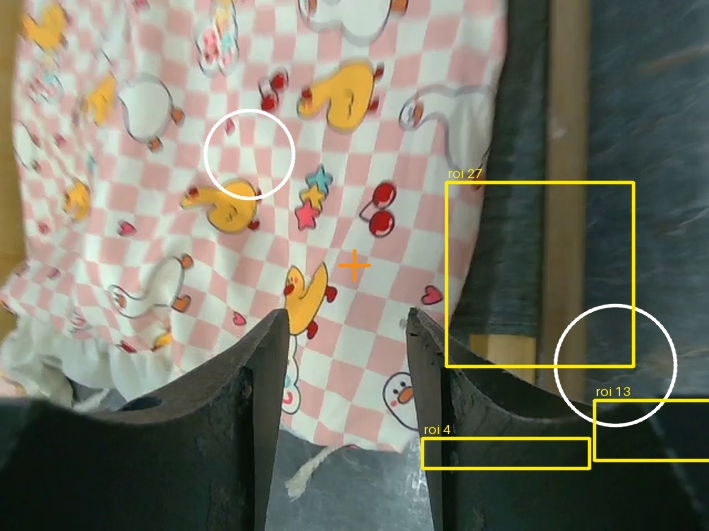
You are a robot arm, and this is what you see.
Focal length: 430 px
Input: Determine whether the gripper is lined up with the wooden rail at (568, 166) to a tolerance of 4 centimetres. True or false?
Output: False.
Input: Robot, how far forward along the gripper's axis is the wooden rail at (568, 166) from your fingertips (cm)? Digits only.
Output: 5.3
